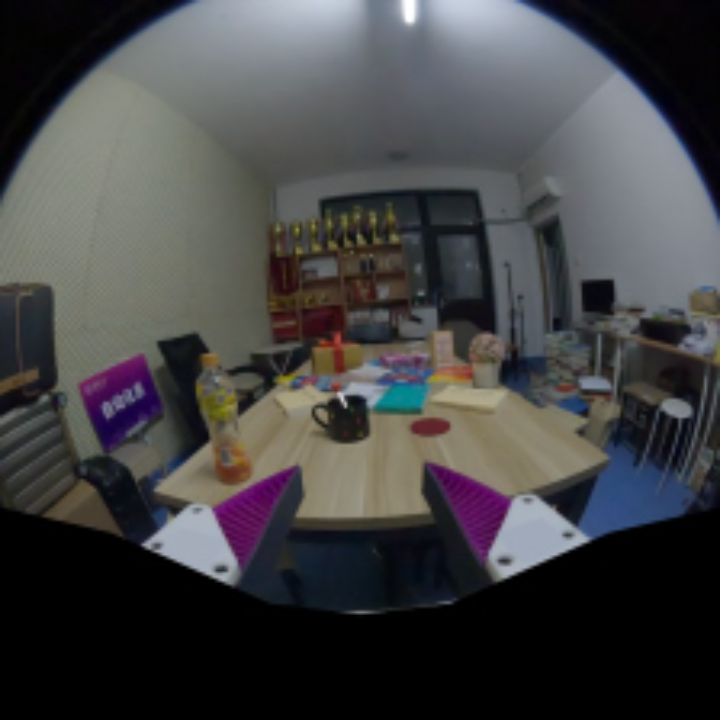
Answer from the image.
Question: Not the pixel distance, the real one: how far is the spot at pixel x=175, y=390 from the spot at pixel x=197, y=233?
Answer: Best guess: 1.27 m.

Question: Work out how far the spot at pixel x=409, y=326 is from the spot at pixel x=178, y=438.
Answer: The distance is about 2.63 m.

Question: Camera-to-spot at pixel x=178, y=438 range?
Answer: 1.64 m from the camera.

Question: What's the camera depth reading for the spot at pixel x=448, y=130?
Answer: 2.14 m, roughly.

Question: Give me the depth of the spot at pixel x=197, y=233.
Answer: I'd say 1.86 m.

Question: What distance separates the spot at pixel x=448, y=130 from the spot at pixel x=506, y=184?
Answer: Looks like 1.52 m.

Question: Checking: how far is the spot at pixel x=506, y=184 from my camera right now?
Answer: Around 3.09 m.

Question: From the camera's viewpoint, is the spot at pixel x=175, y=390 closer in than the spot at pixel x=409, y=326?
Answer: yes

